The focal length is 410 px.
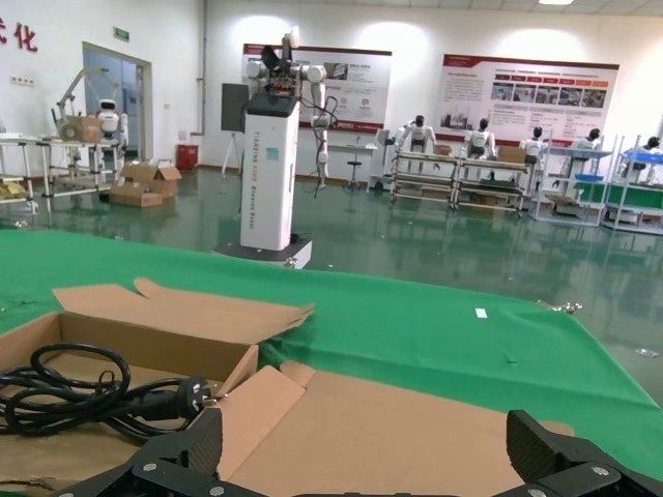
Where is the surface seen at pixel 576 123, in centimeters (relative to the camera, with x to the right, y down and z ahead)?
(357.6, -187.7, 592.1)

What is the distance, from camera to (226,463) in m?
0.31

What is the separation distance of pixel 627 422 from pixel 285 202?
7.466 ft

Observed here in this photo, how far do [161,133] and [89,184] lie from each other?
170.6cm

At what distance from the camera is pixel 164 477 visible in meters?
0.10

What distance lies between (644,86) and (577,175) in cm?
173.5

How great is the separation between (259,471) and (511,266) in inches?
144.31

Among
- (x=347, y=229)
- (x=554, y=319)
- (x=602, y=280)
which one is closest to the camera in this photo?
(x=554, y=319)

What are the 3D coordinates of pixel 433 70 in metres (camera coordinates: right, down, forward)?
(1.503, -2.715, 6.082)

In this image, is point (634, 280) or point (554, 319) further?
point (634, 280)

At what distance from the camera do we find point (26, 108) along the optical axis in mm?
4486

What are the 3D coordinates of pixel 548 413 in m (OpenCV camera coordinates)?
(0.241, 0.183, 0.452)

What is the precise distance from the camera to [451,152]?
6.09 m

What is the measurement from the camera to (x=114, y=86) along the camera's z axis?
540.8 centimetres

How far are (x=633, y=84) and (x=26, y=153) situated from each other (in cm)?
772.1

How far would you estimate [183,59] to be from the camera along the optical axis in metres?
6.34

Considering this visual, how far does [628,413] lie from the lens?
0.46 m

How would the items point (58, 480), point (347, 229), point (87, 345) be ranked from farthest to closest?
point (347, 229), point (87, 345), point (58, 480)

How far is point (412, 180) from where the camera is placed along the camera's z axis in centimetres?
603.3

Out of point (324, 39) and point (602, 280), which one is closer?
point (602, 280)

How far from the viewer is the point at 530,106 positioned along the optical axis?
234.55 inches

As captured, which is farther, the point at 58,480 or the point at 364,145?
the point at 364,145

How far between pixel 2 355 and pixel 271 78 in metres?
2.42
